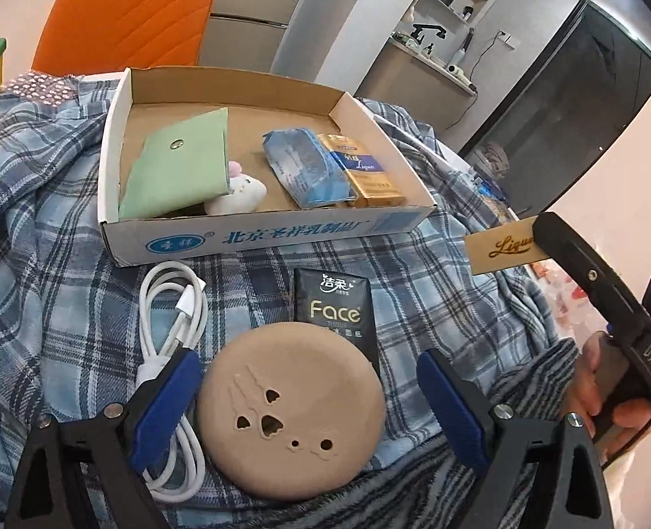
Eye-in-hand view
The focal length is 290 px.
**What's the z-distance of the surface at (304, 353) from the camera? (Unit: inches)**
From the lens, the surface at (304, 353) is about 4.4 inches away.

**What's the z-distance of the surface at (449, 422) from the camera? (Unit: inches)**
From the lens, the surface at (449, 422) is about 3.1 inches away.

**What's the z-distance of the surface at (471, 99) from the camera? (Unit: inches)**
From the lens, the surface at (471, 99) is about 57.8 inches away.

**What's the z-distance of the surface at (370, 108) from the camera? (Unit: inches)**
From the lens, the surface at (370, 108) is about 17.0 inches away.

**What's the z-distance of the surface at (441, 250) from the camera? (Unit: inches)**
From the lens, the surface at (441, 250) is about 10.2 inches away.

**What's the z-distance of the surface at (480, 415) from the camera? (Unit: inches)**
From the lens, the surface at (480, 415) is about 2.6 inches away.

